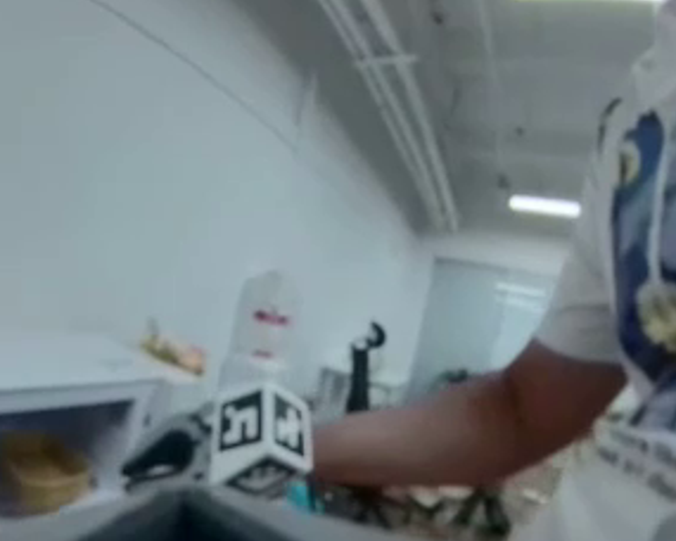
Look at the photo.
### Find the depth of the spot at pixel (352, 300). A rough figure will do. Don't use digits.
Three hundred forty-seven centimetres

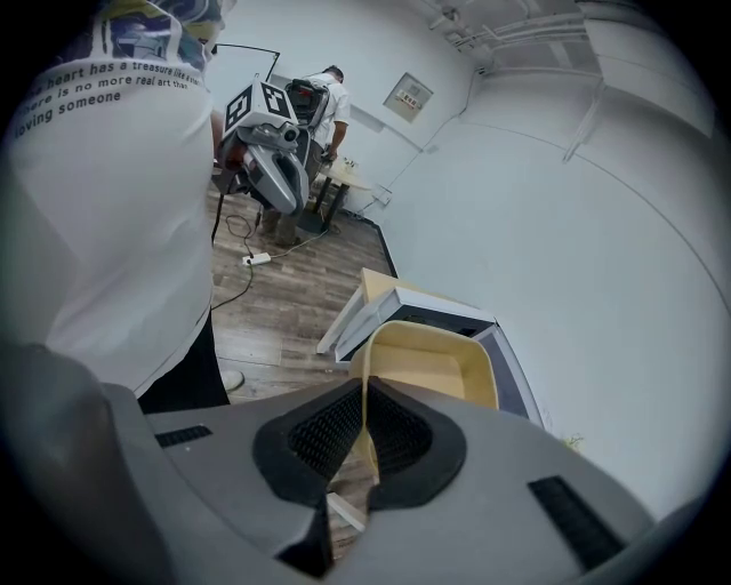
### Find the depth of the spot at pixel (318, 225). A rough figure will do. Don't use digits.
Two hundred centimetres

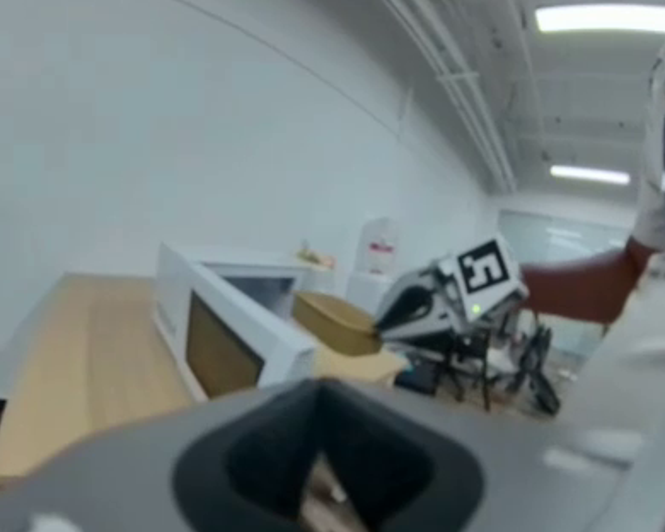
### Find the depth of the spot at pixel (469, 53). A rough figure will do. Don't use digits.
Two hundred eighteen centimetres

